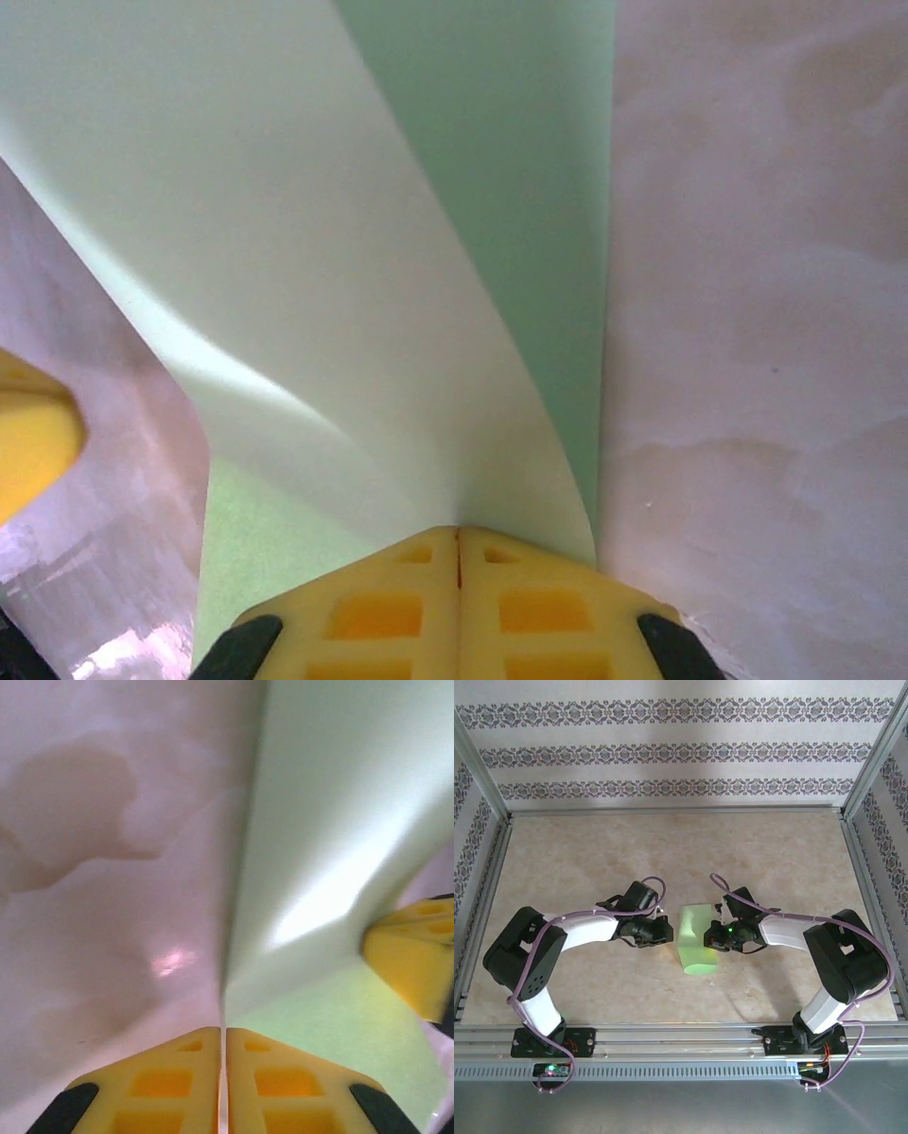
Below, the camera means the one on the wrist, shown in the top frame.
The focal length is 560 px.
For the paper at <285, 213> and point <463, 42>, whose distance to the camera is larger?
The paper at <285, 213>
Which one's nearer, point <351, 613> or point <54, 458>?
Point <351, 613>
How far away does point <263, 324> sit from the point where this was shot?
4.3 inches
Depth to point <741, 620>, please.
2.7 inches
Distance of point <556, 80> from the lens?
2.5 inches
depth of point <569, 272>
2.7 inches
What is the true 3D distance from point <263, 324> to point <556, 80>?
2.8 inches
how far between the paper at <285, 213> and point <741, 620>
3.6 inches
